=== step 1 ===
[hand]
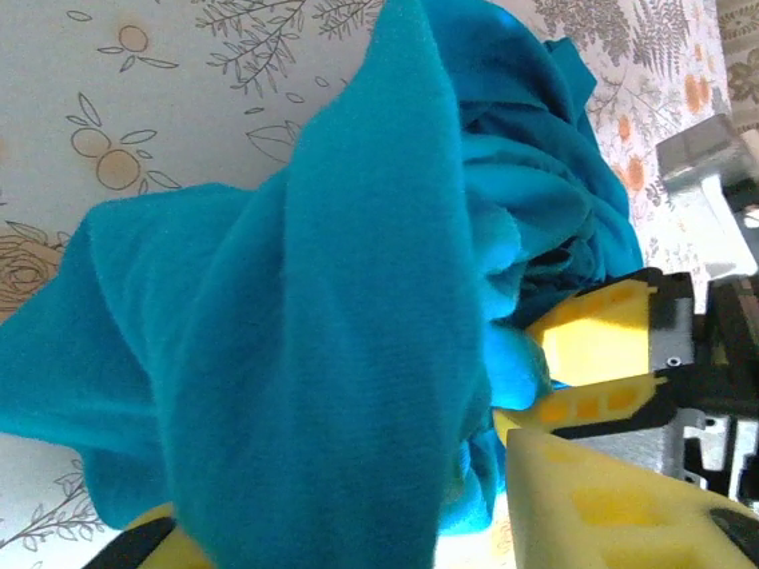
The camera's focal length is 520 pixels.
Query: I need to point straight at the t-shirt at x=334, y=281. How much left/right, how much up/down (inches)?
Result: left: 0.5, then up: 1.7
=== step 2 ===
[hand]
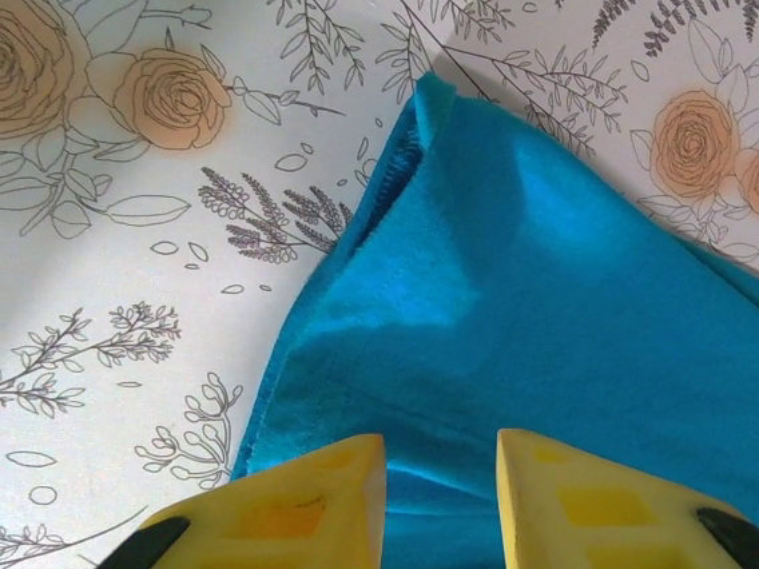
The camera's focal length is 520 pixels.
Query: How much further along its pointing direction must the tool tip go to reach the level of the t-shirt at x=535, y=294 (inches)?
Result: 3.1
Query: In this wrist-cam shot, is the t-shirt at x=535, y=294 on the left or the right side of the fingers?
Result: right
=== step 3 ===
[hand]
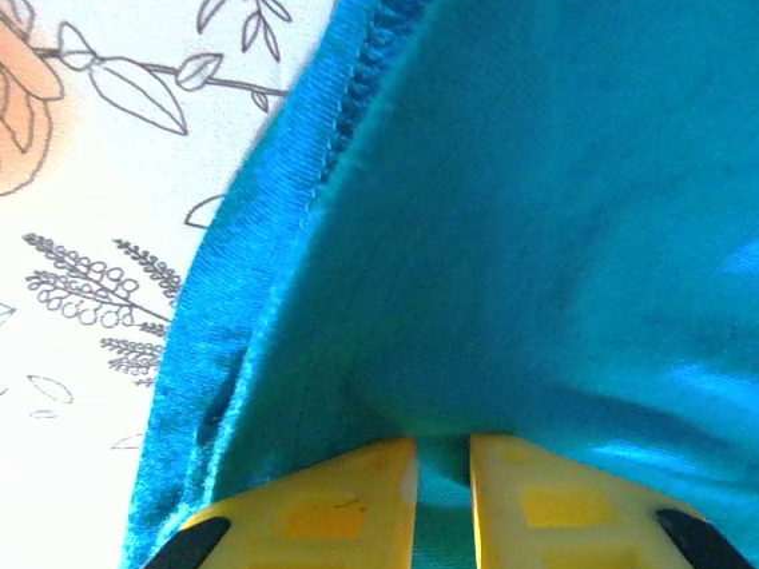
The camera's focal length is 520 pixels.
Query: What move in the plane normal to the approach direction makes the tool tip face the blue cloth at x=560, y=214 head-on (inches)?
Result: right: 0.7, then up: 1.7
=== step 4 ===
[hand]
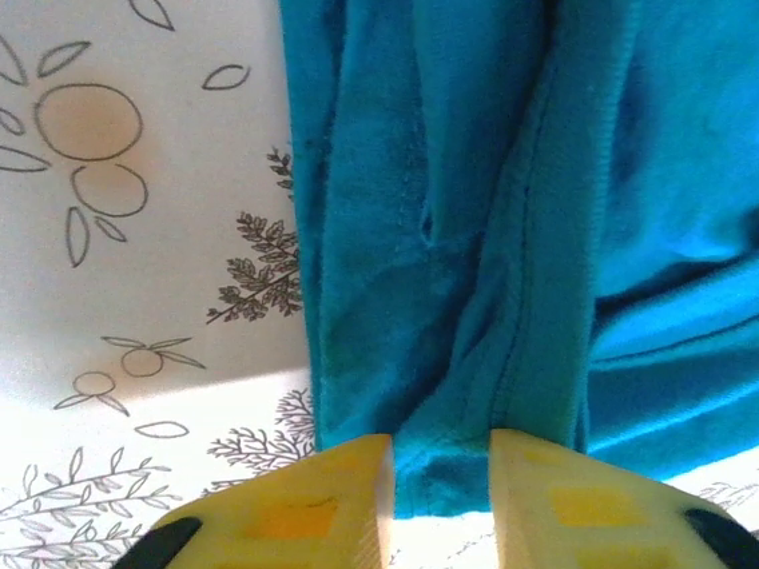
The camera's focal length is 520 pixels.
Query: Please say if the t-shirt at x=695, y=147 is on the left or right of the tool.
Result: right
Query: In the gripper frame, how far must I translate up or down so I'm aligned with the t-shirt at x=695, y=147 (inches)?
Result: up: 2.1
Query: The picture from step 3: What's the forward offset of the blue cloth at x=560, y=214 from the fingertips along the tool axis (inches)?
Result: 0.3
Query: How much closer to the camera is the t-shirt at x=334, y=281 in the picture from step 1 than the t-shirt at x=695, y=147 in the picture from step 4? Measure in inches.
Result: 0.8
